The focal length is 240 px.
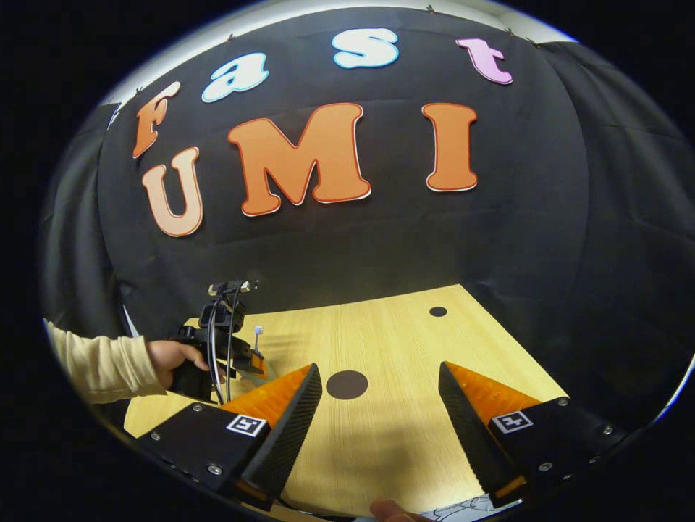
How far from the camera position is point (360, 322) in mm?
638

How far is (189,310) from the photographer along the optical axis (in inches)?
29.53

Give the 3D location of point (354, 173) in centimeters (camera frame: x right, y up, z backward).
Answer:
(1.3, 25.3, -55.7)

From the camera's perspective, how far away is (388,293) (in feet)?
2.407

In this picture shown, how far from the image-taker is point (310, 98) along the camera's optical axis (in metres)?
0.457

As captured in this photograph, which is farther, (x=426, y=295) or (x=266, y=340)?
(x=426, y=295)

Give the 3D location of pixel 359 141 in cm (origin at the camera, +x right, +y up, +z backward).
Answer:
(2.1, 34.2, -51.4)

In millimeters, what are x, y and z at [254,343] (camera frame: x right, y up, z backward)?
(-278, -267, -604)

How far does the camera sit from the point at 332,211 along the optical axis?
60.8 centimetres

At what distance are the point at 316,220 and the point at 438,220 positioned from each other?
33.8cm

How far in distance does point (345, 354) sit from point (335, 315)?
0.198 metres

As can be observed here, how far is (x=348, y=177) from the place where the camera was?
1.843ft

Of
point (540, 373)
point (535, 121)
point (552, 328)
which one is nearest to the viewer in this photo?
point (540, 373)

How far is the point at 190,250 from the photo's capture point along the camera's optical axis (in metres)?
0.647

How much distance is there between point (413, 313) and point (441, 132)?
0.579m

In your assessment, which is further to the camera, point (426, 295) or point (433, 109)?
point (426, 295)

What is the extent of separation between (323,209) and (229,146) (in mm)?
359

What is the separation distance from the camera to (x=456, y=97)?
0.426m

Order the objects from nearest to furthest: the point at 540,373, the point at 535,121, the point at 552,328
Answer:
the point at 540,373 < the point at 535,121 < the point at 552,328

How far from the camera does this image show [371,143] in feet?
1.692

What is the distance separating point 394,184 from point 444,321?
0.433 m

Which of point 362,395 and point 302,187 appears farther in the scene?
point 302,187

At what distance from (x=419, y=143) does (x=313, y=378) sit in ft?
1.988
